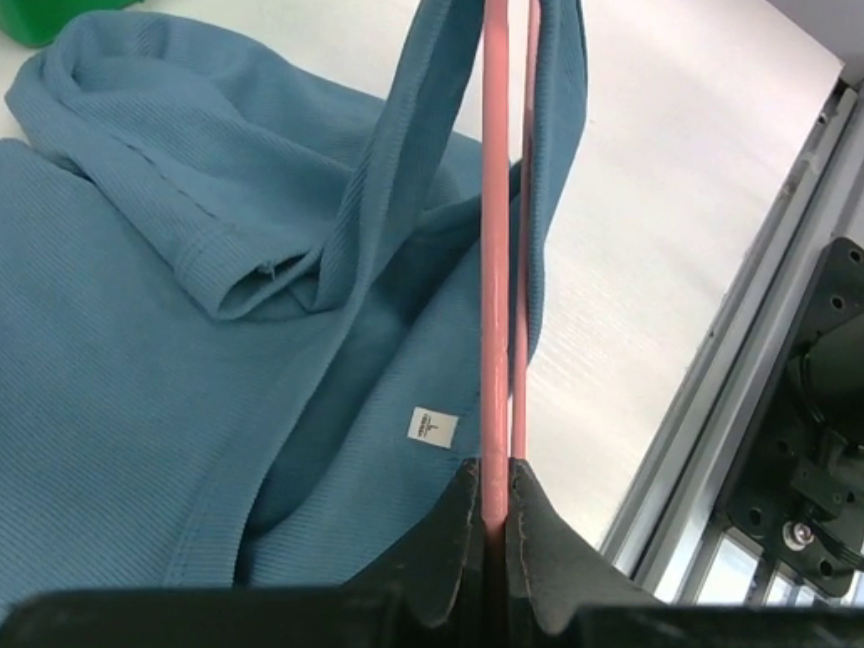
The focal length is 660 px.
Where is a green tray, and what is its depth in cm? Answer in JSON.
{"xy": [44, 19], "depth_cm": 25.6}
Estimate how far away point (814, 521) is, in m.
0.295
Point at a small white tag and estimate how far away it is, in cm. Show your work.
Location: (432, 426)
Edge pixels: (410, 422), (454, 433)
Apparent span = sqrt((454 - 410)^2 + (433 - 422)^2) = 45 px
Actual span ≈ 1.5 cm
Distance from the camera = focal length * actual span / apparent span = 660 * 1.5 / 45 = 22.0 cm
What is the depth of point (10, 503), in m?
0.176
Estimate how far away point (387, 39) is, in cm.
32.8
